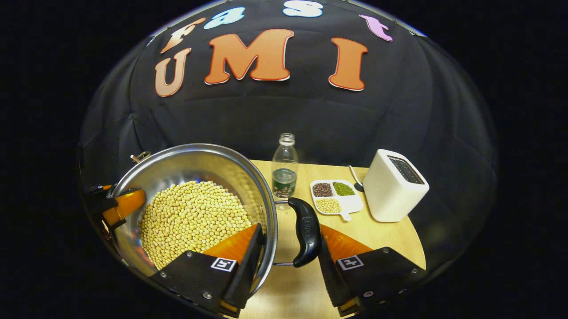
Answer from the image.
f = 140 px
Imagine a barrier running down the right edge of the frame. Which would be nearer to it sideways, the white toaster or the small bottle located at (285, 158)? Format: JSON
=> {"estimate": "the white toaster"}
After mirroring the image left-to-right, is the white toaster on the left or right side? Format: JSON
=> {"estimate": "left"}
